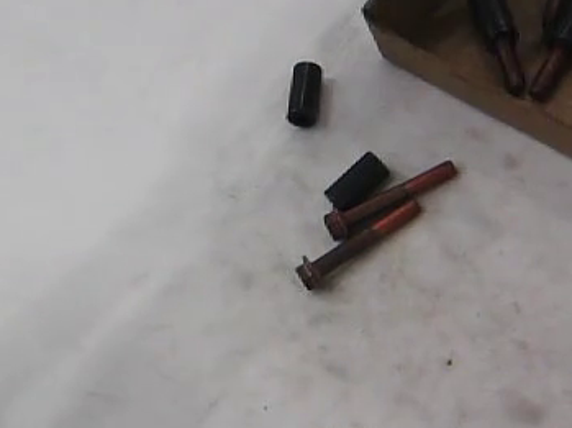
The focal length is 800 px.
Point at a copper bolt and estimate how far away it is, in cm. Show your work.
Location: (341, 222)
Endpoints: (328, 230), (454, 167)
Apparent size = √((454 − 328)² + (230 − 167)²) = 141 px
Physical size ≈ 7.3 cm
Distance = focal length × physical size / apparent size = 800 × 7.3 / 141 = 41.4 cm
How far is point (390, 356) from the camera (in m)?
0.404
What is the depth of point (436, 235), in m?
0.417
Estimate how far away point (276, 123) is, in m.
0.484
